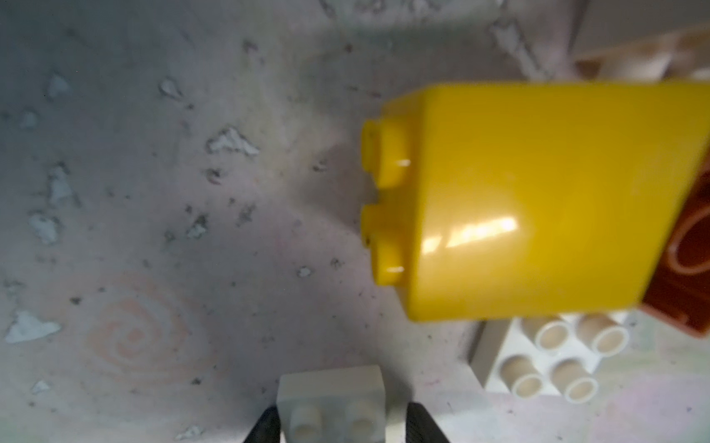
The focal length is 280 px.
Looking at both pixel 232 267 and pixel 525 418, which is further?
pixel 525 418

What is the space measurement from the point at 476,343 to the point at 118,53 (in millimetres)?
112

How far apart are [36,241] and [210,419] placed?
0.224 ft

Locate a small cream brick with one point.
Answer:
(331, 393)

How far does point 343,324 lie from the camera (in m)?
0.080

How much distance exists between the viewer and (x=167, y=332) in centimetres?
7.5

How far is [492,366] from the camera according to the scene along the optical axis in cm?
7.9

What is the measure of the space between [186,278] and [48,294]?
3.7cm

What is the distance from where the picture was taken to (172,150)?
0.063 metres

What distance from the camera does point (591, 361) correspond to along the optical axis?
0.081m

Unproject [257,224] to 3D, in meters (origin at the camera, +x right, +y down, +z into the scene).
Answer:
(-0.025, 0.001, 0.069)

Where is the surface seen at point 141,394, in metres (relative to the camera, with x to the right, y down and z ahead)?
(-0.068, 0.051, 0.081)

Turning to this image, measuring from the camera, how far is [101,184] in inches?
2.50

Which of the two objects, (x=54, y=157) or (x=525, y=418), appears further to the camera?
(x=525, y=418)

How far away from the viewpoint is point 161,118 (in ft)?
0.200

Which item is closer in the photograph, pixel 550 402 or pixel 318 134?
pixel 318 134

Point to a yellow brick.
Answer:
(559, 199)

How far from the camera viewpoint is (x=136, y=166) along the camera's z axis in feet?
0.207

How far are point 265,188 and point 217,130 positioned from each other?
0.050 ft
